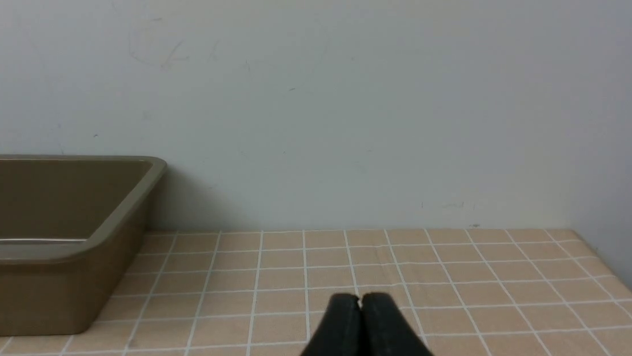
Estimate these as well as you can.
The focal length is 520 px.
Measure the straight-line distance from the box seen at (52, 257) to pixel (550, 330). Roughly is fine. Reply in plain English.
About 40 centimeters apart.
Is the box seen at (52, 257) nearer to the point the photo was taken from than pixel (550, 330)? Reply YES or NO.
YES
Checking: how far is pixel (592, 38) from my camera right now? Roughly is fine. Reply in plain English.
Roughly 55 centimeters.
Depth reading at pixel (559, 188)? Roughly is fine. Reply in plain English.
Pixel (559, 188) sits about 61 centimeters away.
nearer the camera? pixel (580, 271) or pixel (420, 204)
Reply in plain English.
The nearer one is pixel (580, 271).
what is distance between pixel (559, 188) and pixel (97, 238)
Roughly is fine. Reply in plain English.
Just about 50 centimeters.
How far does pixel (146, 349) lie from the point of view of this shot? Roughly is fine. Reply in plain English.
42 centimeters.
